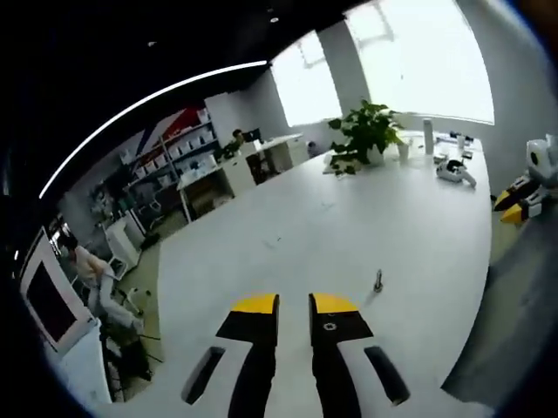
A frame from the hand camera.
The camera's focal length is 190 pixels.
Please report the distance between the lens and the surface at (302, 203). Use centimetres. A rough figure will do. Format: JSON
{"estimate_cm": 77}
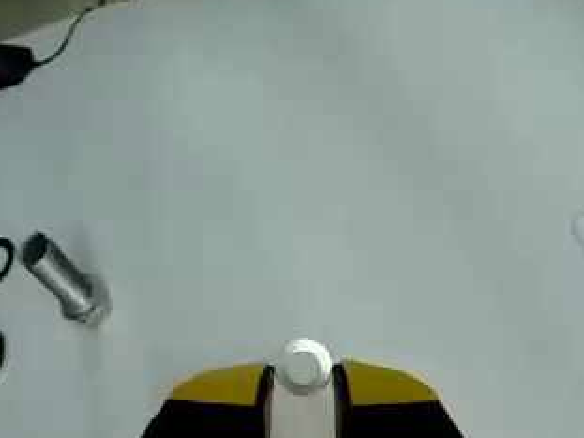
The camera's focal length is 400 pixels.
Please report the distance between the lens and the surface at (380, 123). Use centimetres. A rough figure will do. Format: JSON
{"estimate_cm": 30}
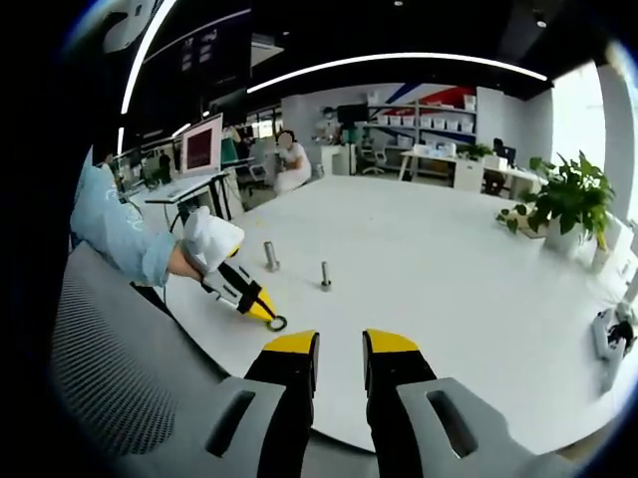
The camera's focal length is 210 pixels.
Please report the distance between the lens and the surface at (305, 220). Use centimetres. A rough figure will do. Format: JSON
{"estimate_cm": 70}
